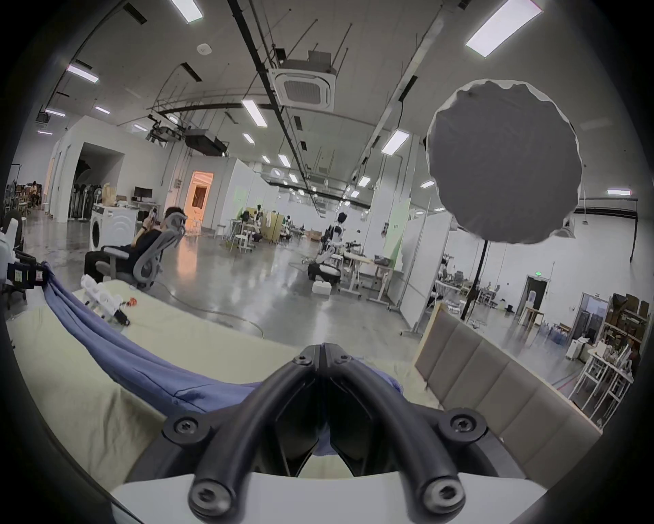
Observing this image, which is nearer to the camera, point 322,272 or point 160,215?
point 322,272

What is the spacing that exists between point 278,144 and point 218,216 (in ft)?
11.28

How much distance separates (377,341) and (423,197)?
633.7 cm

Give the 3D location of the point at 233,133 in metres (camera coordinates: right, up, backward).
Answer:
(-3.469, 4.769, -5.579)

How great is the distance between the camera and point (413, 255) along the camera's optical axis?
325.4cm

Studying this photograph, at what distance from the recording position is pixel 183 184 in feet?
18.24

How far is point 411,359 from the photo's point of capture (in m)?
1.79

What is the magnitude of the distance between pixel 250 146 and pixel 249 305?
680.3 cm

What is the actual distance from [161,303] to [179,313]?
159mm

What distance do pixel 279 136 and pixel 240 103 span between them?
257.6 centimetres

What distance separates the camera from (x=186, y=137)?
4.46m

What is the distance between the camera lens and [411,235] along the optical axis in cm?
352.4

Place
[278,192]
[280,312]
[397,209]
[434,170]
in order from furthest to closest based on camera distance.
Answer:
[278,192] > [397,209] > [280,312] > [434,170]

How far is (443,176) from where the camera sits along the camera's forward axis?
30.55 inches

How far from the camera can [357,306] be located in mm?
3195

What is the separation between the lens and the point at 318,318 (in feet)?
7.86

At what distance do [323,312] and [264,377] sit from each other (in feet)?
6.58

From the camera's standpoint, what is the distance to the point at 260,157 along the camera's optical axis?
6.76m

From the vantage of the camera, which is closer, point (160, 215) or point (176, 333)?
point (176, 333)

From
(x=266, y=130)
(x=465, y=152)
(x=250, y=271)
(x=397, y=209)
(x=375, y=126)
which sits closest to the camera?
(x=465, y=152)

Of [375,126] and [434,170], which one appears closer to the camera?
[434,170]

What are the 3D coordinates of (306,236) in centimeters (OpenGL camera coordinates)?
(-76.5, 93.0, -699.1)

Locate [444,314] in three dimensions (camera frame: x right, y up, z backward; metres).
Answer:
(0.572, -0.255, -0.816)
